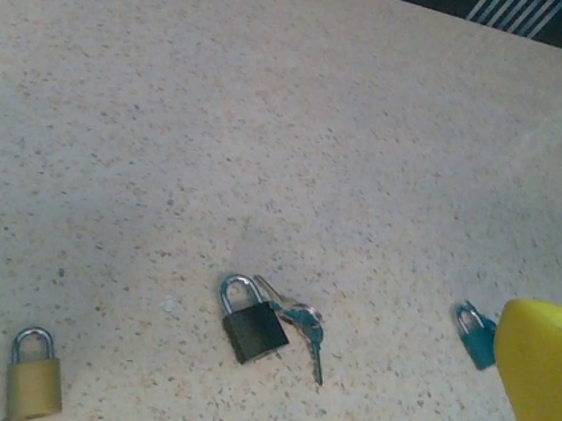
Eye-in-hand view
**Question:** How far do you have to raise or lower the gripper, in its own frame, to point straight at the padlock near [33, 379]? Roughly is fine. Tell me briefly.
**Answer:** A correction of 14 cm down.

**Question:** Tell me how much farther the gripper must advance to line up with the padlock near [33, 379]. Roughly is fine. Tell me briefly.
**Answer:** Around 10 cm to go.

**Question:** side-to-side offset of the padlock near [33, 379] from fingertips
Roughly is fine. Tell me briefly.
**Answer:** Roughly 10 cm left.

